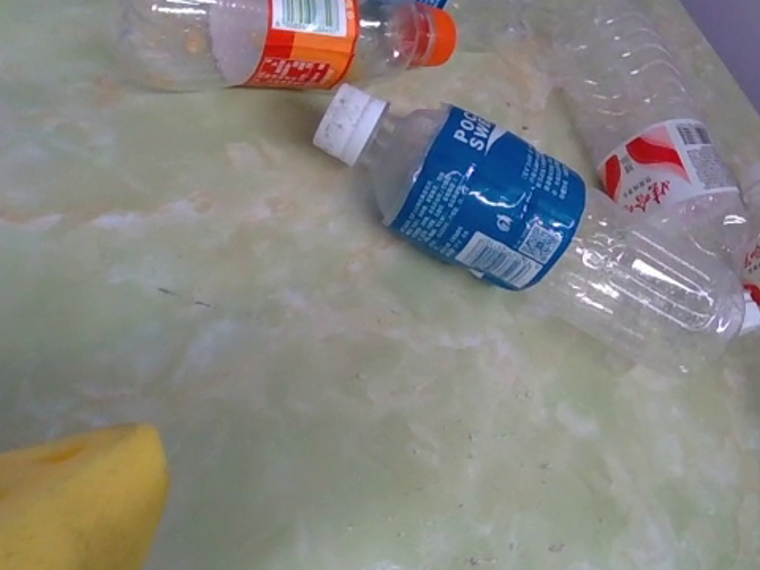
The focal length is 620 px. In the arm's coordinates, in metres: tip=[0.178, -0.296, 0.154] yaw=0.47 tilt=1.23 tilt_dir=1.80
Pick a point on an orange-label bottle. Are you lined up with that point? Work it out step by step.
Orange-label bottle: at (284, 15)
Where the gripper would land, going straight down: (223, 549)
Error right in the picture ~ -0.036 m, ignoring height (the point only appears right of the landing spot because of the viewpoint)
Error up in the picture ~ 0.174 m
Picture right, in the arm's axes = (cos(yaw), sin(yaw)) = (cos(0.47), sin(0.47)) = (0.892, 0.453)
Picture up, in the arm's axes = (-sin(yaw), cos(yaw)) = (-0.453, 0.892)
Move = error right * picture right + error up * picture up = -0.036 * (0.892, 0.453) + 0.174 * (-0.453, 0.892) = (-0.111, 0.139) m
Target = tip + move = (0.178, -0.296) + (-0.111, 0.139) = (0.067, -0.157) m
Distance to move = sqrt((-0.111)**2 + 0.139**2) = 0.178 m
Lined up (within 0.02 m)? 0.178 >= 0.02, so no
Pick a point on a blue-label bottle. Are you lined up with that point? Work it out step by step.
Blue-label bottle: at (482, 198)
Where the gripper would land, going straight down: (223, 549)
Error right in the picture ~ 0.055 m
Error up in the picture ~ 0.124 m
Picture right, in the arm's axes = (cos(yaw), sin(yaw)) = (cos(0.47), sin(0.47)) = (0.892, 0.453)
Picture up, in the arm's axes = (-sin(yaw), cos(yaw)) = (-0.453, 0.892)
Move = error right * picture right + error up * picture up = 0.055 * (0.892, 0.453) + 0.124 * (-0.453, 0.892) = (-0.007, 0.136) m
Target = tip + move = (0.178, -0.296) + (-0.007, 0.136) = (0.171, -0.160) m
Distance to move = sqrt((-0.007)**2 + 0.136**2) = 0.136 m
Lined up (within 0.02 m)? 0.136 >= 0.02, so no
